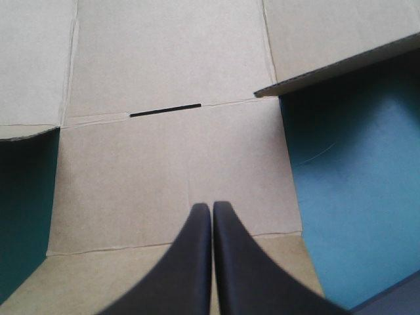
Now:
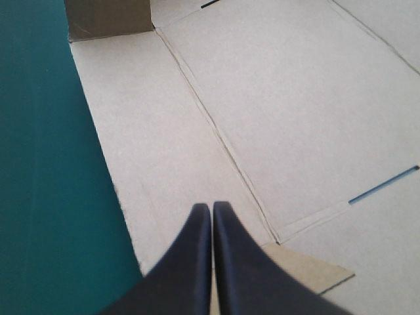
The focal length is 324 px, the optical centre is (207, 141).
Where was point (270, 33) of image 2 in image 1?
out of view
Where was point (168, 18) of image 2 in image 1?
out of view
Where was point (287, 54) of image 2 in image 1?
out of view
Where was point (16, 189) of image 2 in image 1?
out of view
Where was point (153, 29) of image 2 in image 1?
out of view
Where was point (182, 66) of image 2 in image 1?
out of view
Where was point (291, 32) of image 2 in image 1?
out of view
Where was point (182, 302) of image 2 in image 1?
on the gripper
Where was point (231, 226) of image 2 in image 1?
on the gripper
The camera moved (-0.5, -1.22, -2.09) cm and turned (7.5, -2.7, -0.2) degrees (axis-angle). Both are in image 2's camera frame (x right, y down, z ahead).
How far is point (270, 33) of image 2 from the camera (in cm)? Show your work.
In image 1: out of view, so can't triangulate
Estimated depth ≈ 32.6 cm
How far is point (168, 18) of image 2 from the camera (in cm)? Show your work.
In image 1: out of view, so can't triangulate
Estimated depth ≈ 36.0 cm
